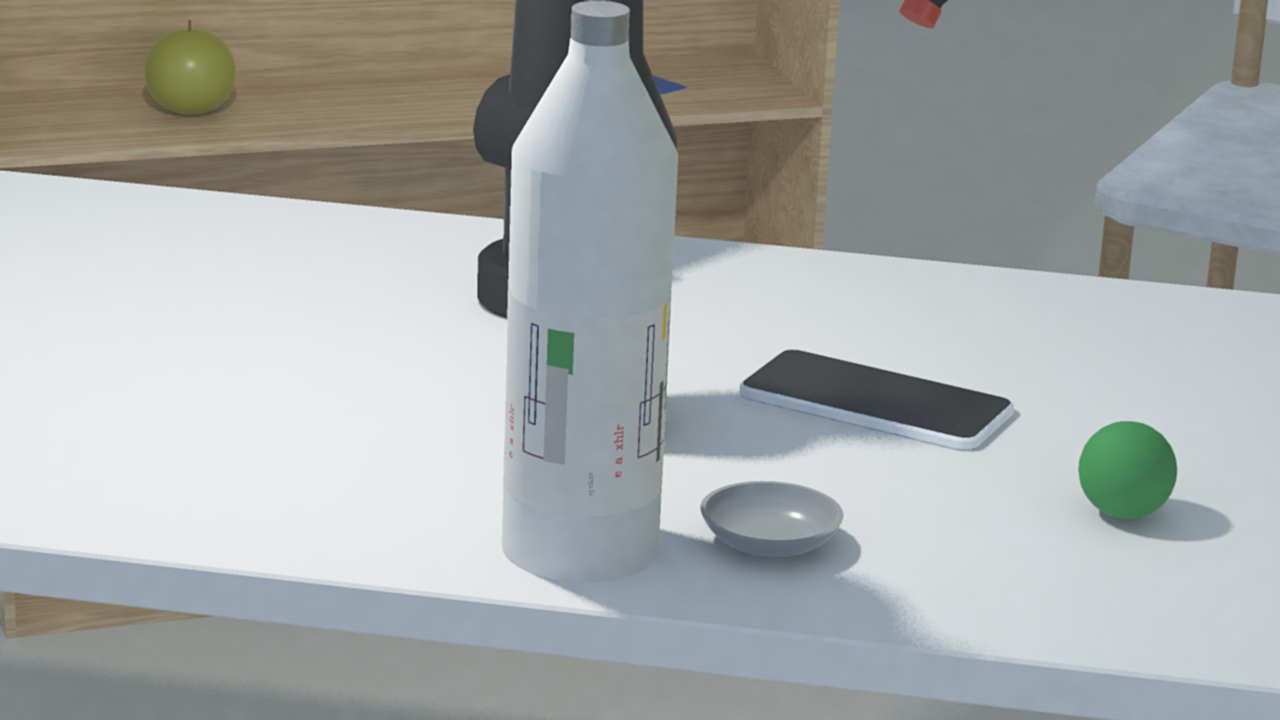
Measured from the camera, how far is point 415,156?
3.06 m

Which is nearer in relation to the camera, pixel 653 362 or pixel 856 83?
pixel 653 362

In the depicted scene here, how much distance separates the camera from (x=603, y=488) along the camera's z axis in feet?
5.49

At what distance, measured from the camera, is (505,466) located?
1.70 m

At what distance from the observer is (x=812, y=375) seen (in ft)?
6.42

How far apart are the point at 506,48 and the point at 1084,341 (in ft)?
3.66

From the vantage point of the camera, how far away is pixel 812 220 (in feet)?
9.88

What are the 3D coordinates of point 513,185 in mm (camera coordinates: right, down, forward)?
(-67, -92, 1641)

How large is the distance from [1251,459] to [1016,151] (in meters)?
2.51

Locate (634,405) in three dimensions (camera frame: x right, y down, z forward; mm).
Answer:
(-3, 24, 1663)

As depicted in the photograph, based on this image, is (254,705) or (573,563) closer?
(573,563)

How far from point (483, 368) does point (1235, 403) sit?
1.564ft

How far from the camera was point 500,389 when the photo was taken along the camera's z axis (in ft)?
6.35

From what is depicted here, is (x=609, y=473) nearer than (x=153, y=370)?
Yes

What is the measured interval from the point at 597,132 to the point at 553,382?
13.9 centimetres

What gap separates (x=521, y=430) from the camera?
1676 millimetres

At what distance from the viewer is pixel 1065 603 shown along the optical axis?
1.69 m
